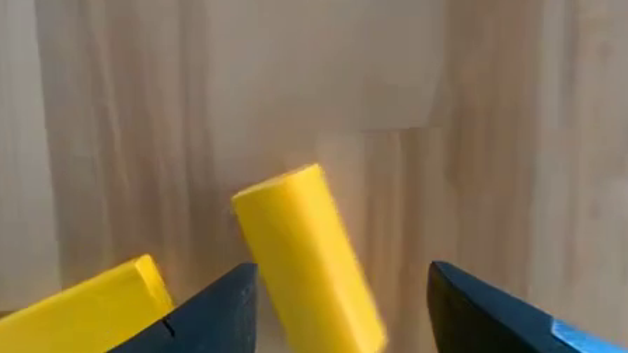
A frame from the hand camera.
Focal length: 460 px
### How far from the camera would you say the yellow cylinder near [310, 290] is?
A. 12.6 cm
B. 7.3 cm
A.

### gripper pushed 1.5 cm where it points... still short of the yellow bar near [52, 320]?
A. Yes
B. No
A.

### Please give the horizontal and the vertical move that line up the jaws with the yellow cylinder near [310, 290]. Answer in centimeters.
0.9 cm left and 1.2 cm down

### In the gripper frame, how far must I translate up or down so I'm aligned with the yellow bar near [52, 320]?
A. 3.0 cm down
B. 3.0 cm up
A.

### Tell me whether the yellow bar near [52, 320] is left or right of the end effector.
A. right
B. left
B.

